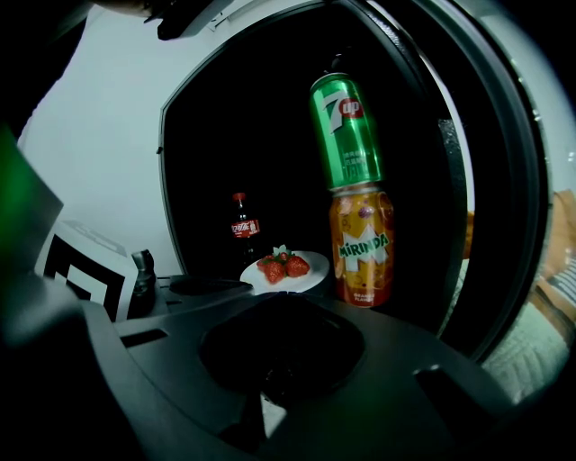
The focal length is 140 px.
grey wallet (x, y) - No grey wallet in this image.
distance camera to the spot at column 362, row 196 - 9.1cm.
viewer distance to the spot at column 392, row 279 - 9.7cm.
